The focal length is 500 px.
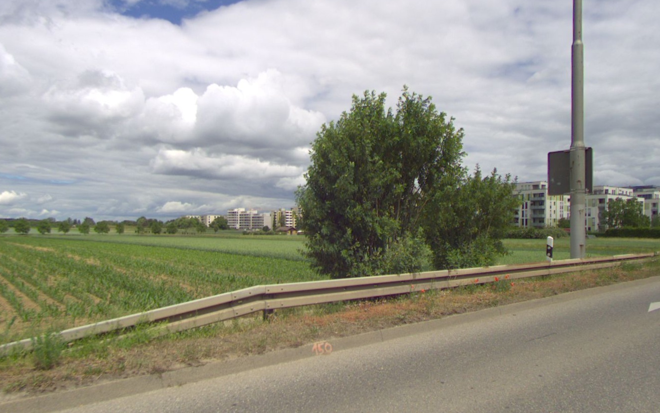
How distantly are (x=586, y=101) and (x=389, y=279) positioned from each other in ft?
31.2

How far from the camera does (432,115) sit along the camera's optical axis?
8601 millimetres

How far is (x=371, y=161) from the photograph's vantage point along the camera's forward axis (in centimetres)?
837

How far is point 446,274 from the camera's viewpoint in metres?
9.01

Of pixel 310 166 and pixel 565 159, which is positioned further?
pixel 565 159

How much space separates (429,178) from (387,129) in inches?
54.1

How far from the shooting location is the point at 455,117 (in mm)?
8796

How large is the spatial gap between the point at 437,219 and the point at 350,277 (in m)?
3.92

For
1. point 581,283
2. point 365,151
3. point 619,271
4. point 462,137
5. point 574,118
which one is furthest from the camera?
point 574,118

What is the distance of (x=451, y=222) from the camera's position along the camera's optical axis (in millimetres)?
10282

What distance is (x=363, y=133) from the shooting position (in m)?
7.85

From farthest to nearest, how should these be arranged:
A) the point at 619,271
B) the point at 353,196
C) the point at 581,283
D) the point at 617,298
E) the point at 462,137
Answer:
the point at 619,271, the point at 581,283, the point at 617,298, the point at 462,137, the point at 353,196

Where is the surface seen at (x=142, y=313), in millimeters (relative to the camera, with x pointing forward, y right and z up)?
(14286, -5491, -3014)

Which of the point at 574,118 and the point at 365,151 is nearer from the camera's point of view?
the point at 365,151

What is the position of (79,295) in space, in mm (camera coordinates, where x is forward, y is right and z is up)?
(18171, -9431, -3223)

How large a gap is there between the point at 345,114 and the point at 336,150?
596 millimetres

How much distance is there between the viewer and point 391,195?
8343 mm

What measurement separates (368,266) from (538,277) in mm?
5186

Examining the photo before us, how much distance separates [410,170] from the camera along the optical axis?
868 centimetres

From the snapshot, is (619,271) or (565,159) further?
(565,159)

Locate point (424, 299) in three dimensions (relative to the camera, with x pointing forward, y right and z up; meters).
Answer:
(7.87, 1.49, -1.42)

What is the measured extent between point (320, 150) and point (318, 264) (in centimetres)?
191

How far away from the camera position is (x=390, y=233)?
349 inches
